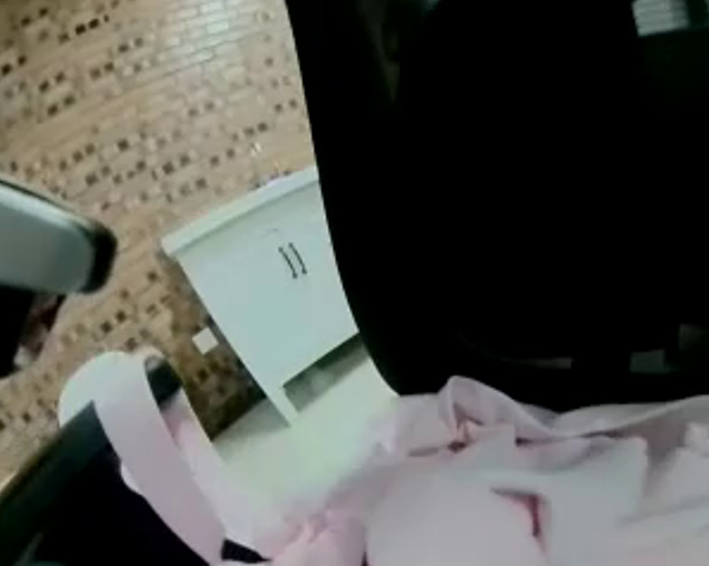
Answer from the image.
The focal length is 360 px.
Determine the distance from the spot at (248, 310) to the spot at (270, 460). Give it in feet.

Around 1.8 feet

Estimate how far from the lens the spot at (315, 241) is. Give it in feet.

Around 4.8 feet

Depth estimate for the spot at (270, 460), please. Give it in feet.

Around 4.4 feet

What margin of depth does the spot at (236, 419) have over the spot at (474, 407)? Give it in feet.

Around 5.3 feet

